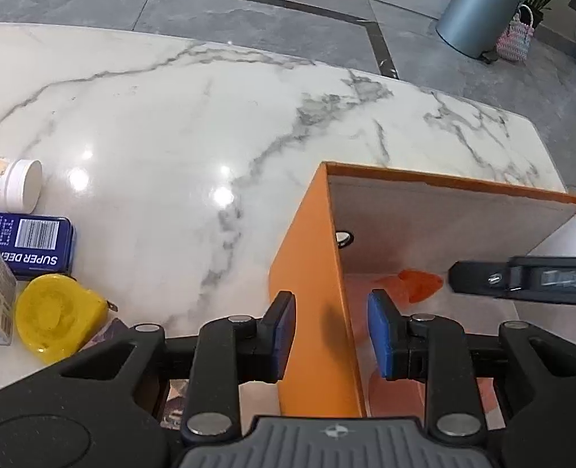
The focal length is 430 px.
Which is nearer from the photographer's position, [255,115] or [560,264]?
[560,264]

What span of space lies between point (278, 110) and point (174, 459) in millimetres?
361

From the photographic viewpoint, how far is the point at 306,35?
3.994 feet

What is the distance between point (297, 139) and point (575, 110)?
5.867ft

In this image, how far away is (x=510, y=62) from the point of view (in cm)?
156.2

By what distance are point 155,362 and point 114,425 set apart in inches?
1.07

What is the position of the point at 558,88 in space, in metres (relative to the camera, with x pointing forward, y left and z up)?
(1.596, -1.245, 0.664)

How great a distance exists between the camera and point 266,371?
0.100 meters

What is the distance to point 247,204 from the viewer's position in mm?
321

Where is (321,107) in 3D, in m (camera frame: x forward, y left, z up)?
(0.404, -0.032, 0.124)

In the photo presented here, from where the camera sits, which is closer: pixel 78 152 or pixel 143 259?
pixel 143 259

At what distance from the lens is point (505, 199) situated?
0.793ft

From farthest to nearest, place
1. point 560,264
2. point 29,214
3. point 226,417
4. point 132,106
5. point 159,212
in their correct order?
point 132,106
point 159,212
point 29,214
point 560,264
point 226,417

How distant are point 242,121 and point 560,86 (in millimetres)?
1924

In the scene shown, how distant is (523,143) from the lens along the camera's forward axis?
47.8cm

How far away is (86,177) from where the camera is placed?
0.295m

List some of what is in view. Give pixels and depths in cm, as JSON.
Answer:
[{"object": "marble table", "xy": [152, 139], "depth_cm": 33.1}]

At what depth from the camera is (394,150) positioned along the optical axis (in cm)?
39.9
